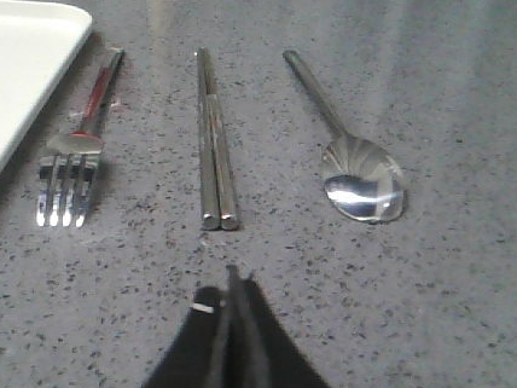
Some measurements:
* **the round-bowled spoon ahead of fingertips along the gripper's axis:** 15.4 cm
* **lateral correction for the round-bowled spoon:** right
